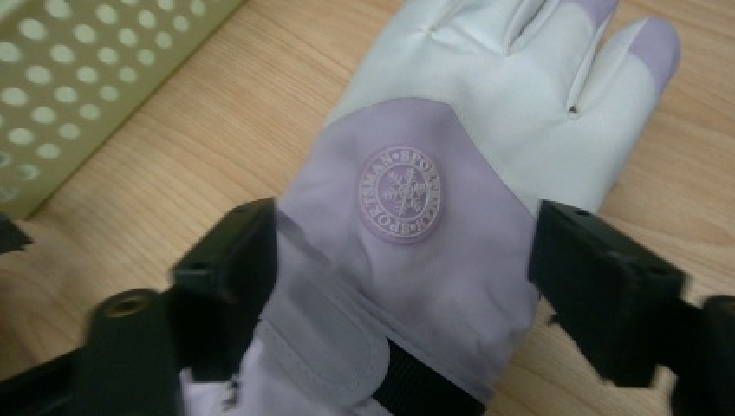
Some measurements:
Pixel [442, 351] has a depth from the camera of 10.3 cm.
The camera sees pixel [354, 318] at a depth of 8.9 cm.
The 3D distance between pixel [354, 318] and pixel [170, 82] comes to 22.3 cm.
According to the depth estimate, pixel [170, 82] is 24.1 cm from the camera.
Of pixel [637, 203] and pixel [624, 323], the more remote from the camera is pixel [637, 203].
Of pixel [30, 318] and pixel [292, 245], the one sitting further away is pixel [30, 318].
